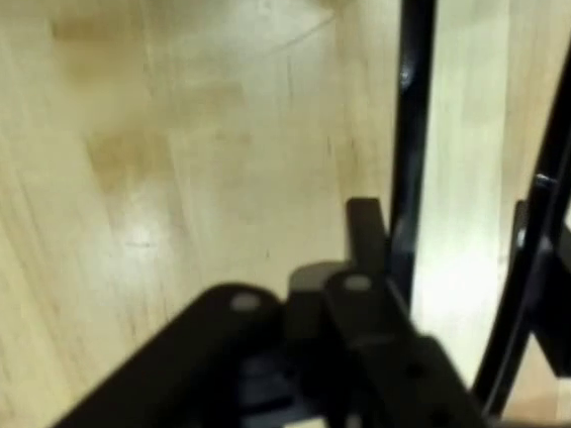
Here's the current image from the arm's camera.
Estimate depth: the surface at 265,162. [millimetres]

approximately 235mm

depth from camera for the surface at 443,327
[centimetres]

approximately 27.3cm

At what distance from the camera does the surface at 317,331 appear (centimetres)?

approximately 12.1cm

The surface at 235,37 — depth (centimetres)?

approximately 21.2cm

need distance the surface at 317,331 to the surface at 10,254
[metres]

approximately 0.173m

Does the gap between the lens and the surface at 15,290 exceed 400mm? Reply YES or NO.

NO

